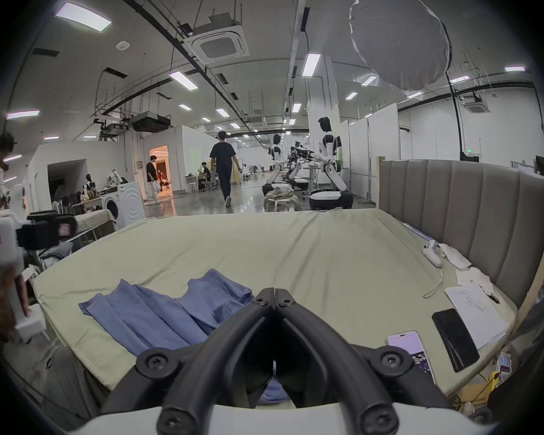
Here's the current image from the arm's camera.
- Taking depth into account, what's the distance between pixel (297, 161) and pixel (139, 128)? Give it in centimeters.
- 653 centimetres
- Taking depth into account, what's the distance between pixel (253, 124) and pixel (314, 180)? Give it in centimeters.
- 531 centimetres
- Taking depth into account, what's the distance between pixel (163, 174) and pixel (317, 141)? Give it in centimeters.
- 703 centimetres
